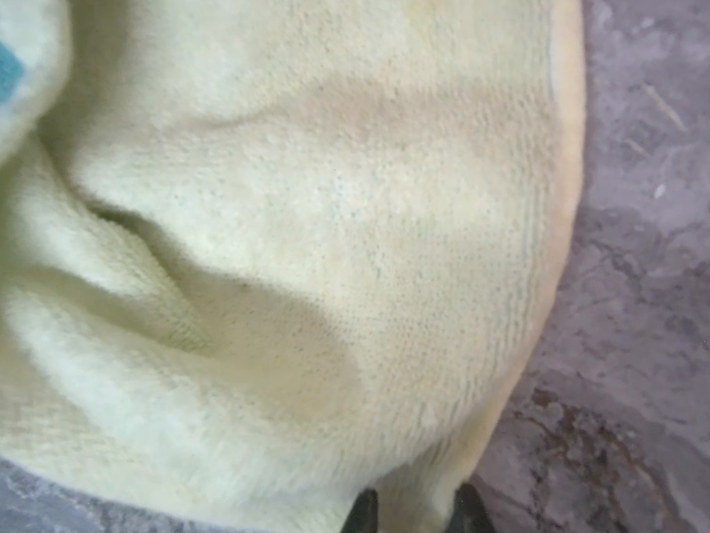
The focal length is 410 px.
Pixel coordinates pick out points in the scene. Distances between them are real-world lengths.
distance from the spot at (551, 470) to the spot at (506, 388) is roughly 2.0 cm
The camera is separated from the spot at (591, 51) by 7.7 cm.
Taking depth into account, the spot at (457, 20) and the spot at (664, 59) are 4.1 cm apart.
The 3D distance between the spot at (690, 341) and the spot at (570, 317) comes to 2.3 cm.
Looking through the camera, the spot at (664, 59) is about 7.1 cm away.
